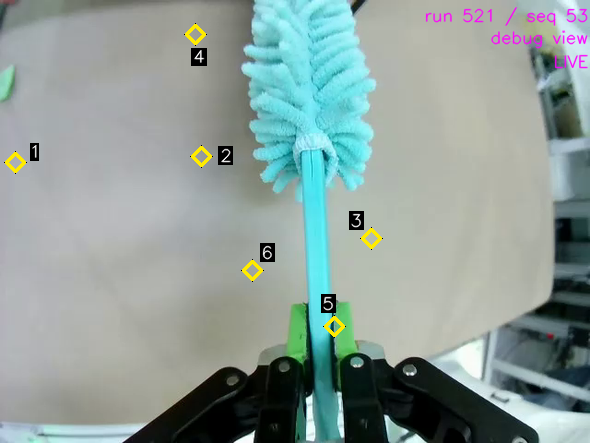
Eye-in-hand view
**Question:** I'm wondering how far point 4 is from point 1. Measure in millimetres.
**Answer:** 213 mm

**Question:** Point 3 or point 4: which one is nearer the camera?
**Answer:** point 4

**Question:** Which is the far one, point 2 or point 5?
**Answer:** point 2

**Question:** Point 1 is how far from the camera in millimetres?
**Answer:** 224 mm

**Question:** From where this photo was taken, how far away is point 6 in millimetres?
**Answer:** 302 mm

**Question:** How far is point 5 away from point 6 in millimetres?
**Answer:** 185 mm

